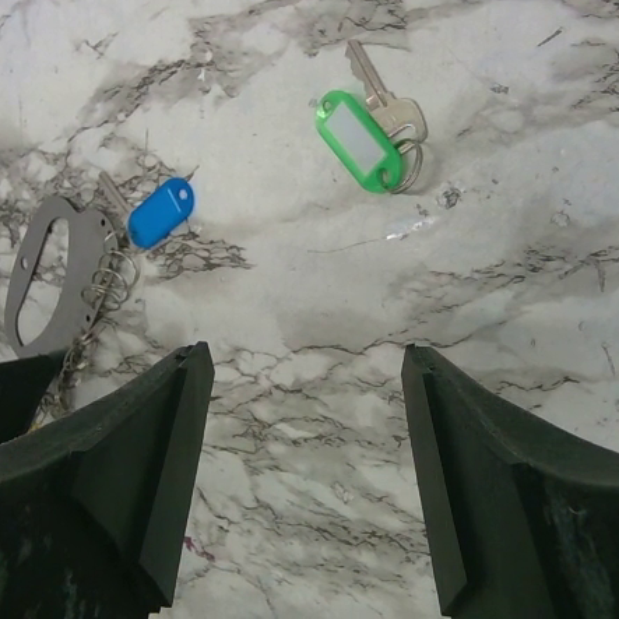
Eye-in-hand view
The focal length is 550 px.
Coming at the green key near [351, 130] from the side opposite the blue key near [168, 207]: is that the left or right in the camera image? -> right
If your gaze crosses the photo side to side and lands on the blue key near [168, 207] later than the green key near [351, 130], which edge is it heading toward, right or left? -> left
